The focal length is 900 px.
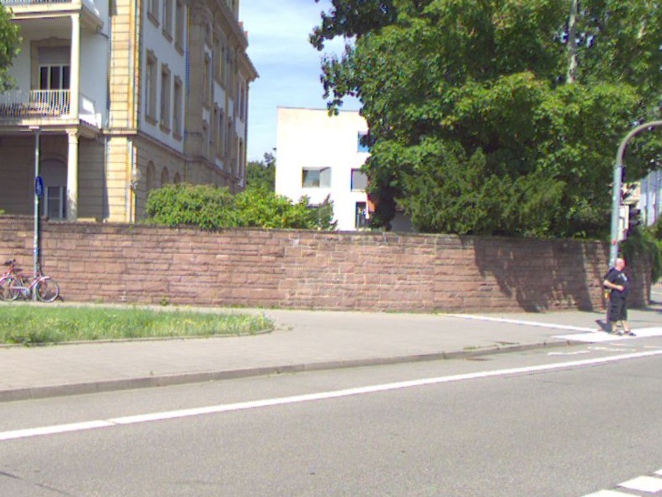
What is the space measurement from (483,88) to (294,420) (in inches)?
820

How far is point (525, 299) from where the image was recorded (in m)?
30.9

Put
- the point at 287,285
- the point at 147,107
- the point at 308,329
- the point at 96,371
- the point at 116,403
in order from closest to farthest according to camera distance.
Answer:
the point at 116,403
the point at 96,371
the point at 308,329
the point at 287,285
the point at 147,107

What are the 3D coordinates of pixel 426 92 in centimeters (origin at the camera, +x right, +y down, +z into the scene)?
(297, -496, 3168)

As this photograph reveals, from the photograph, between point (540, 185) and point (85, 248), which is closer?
point (85, 248)

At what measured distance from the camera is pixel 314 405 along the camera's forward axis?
33.5 ft

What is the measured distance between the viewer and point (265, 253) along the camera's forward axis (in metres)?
25.8

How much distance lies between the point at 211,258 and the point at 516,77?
953 cm

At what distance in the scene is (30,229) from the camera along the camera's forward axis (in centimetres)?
2402

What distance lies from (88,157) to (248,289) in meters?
14.1

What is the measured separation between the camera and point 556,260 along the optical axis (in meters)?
31.9

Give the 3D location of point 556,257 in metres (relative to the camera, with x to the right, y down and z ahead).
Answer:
(7.01, 0.30, 31.87)

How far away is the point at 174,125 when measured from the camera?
147 ft

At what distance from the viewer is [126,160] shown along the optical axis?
36.5 metres

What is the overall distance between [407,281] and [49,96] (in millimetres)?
18132

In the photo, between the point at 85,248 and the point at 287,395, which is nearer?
the point at 287,395

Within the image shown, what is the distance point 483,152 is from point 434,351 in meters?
12.5

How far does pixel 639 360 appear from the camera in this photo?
17481 mm

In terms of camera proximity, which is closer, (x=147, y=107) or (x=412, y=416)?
(x=412, y=416)

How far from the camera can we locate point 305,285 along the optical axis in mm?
26299

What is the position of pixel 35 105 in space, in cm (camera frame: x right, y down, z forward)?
(-1163, -556, 3454)

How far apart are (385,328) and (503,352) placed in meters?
3.42

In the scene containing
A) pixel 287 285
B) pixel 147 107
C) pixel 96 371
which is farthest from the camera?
pixel 147 107
